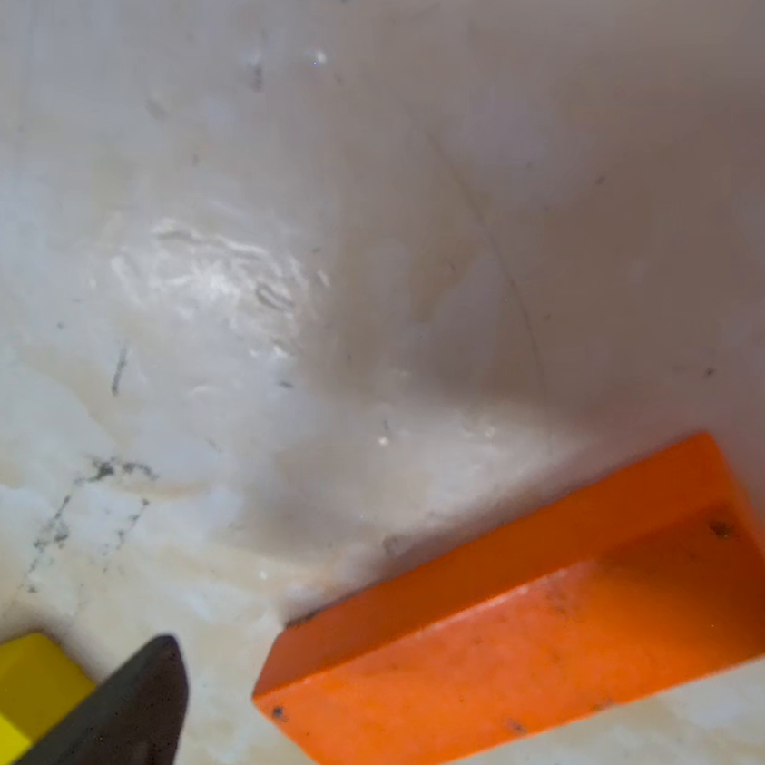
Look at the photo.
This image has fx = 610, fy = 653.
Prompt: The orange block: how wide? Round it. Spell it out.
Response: three centimetres

